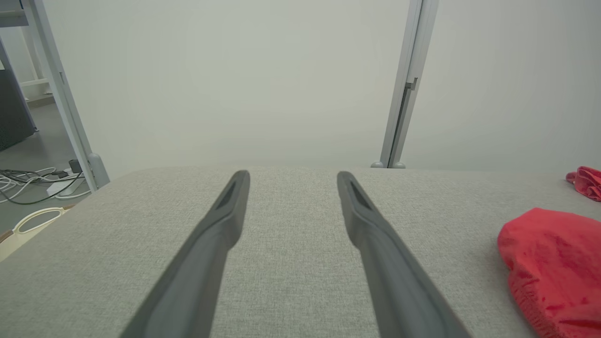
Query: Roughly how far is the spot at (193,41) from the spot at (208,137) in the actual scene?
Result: roughly 11 inches
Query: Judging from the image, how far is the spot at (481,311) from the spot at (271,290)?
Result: roughly 7 inches
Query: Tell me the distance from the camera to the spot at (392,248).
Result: roughly 3 inches
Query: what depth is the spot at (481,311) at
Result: roughly 8 inches
